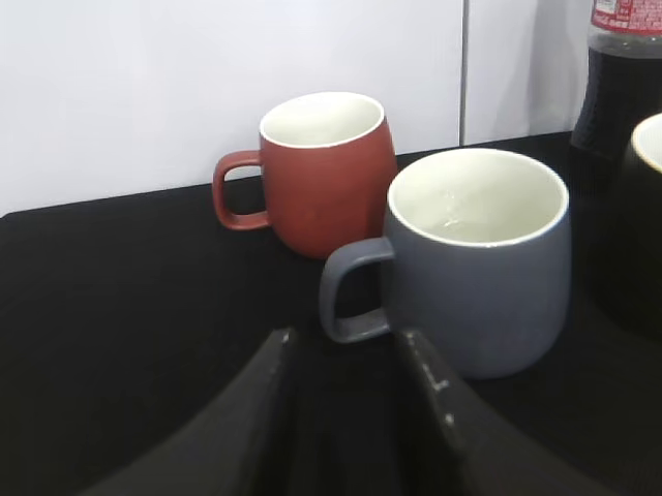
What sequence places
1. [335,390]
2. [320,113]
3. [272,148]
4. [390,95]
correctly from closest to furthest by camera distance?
[335,390] → [272,148] → [320,113] → [390,95]

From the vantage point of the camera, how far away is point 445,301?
211 mm

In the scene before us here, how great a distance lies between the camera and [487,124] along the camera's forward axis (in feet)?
1.369

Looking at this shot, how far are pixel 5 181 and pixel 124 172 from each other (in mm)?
90

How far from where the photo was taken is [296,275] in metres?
0.311

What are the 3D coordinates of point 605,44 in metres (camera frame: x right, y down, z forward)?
(0.162, -0.110, 0.304)

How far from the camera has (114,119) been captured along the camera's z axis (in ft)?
1.260

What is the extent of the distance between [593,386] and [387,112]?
0.821 feet

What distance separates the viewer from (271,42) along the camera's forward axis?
1.203ft

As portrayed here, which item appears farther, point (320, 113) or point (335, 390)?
point (320, 113)

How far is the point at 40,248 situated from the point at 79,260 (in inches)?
1.61

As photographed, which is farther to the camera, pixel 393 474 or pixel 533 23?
pixel 533 23

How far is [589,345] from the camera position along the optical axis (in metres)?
0.247

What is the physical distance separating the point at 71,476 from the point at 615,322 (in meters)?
0.265

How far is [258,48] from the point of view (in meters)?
0.368

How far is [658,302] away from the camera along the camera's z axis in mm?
243

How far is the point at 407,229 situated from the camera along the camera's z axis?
21.2 centimetres

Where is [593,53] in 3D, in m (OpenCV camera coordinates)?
(0.161, -0.109, 0.316)

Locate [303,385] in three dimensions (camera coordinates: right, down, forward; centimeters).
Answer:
(-1.3, 7.5, 24.7)

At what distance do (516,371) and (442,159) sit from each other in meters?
0.107

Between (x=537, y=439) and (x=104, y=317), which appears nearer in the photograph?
(x=537, y=439)

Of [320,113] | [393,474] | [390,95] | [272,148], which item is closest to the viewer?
[393,474]

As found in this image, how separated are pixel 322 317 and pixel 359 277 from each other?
6.7cm
